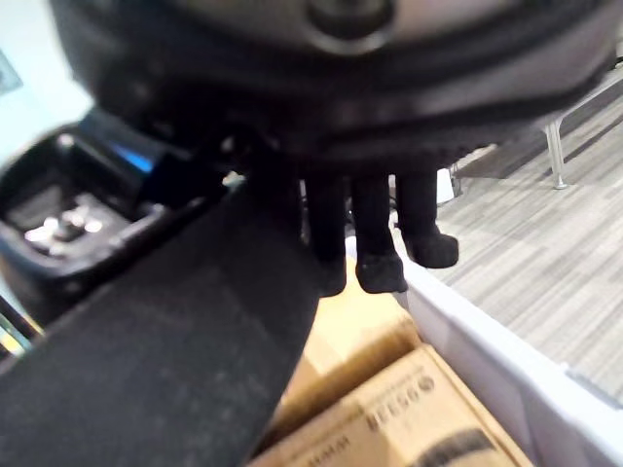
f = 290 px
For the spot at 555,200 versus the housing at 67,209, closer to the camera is the housing at 67,209.
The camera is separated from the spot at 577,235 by 39 inches.
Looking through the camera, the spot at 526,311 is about 33 inches away.
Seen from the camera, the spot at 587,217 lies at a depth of 40 inches.
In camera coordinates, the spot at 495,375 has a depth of 6 inches.
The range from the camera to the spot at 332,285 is 4 inches.
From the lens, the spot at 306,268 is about 3 inches away.
